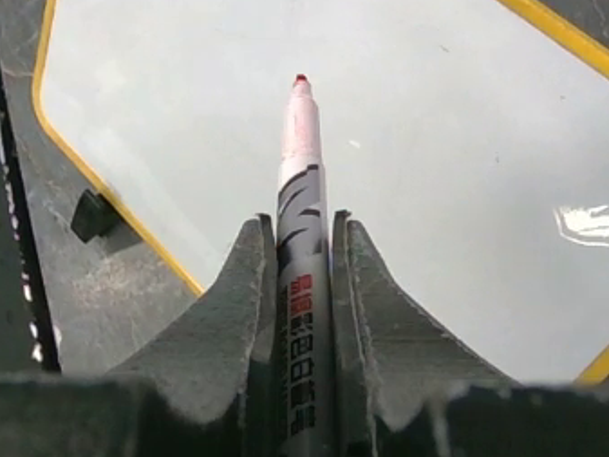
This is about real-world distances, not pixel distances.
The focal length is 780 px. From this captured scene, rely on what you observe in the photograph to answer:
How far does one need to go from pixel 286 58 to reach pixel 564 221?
0.115 m

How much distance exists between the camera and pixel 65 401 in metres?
0.035

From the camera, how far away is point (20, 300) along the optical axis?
1.410 feet

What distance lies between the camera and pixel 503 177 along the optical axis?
24.9 cm

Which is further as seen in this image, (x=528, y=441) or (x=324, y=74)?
(x=324, y=74)

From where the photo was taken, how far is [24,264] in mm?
434

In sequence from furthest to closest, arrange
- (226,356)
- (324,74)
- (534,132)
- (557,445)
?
(324,74) → (534,132) → (226,356) → (557,445)

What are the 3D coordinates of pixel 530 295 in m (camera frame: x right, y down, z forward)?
(0.074, 0.021, 0.259)

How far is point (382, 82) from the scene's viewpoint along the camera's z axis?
26.4cm

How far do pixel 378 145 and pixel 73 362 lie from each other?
22.5 cm

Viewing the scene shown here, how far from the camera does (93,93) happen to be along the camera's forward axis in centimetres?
37.7

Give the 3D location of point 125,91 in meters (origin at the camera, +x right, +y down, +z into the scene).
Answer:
(-0.082, -0.064, 0.357)

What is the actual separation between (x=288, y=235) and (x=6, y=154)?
36.7 centimetres

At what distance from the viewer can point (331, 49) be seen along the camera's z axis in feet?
0.892

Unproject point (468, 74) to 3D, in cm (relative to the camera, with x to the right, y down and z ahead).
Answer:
(5.2, -4.9, 24.4)

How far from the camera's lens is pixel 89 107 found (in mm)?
382

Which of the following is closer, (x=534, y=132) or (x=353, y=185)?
(x=534, y=132)

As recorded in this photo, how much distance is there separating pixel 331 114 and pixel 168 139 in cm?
9.6

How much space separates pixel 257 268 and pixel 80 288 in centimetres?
32.9

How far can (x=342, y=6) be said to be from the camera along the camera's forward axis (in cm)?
26.3

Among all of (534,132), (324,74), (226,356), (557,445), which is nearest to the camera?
(557,445)

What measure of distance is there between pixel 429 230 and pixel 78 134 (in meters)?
0.207
